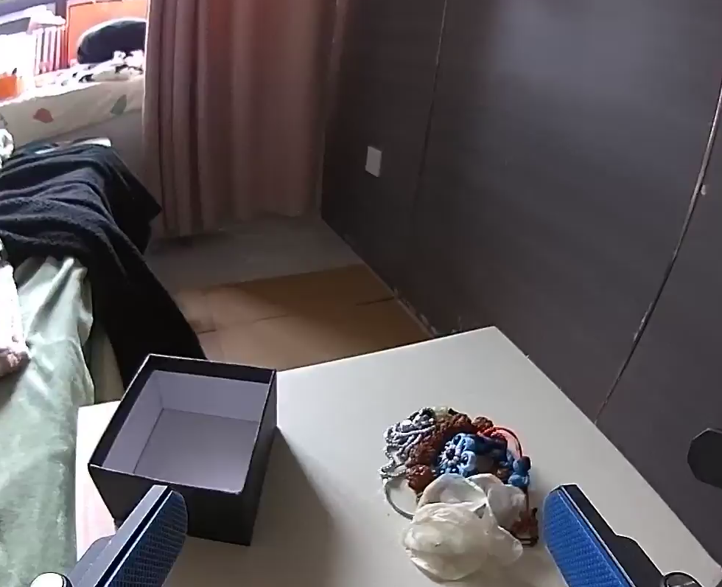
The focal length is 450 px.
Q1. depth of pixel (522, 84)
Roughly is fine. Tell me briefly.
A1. It's roughly 0.8 metres from the lens.

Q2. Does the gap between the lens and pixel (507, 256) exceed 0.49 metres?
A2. yes

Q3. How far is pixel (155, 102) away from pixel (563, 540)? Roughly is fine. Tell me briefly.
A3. The distance is about 1.6 metres.

